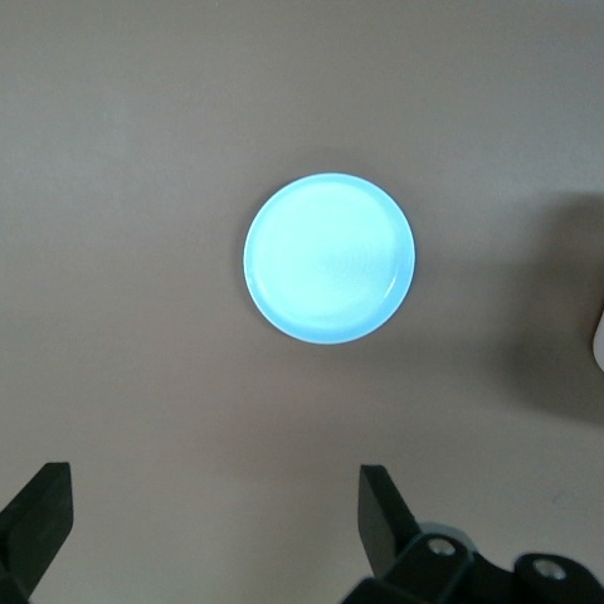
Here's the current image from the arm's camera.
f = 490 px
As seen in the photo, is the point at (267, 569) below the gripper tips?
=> Yes.
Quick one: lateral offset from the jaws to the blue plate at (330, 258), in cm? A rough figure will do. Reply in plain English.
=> It's 10 centimetres right.
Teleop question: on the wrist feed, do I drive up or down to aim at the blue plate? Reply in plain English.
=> The gripper should go up.
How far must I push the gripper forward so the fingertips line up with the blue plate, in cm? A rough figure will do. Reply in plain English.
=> 39 centimetres in the pointing direction.
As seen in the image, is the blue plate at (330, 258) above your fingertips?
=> Yes.
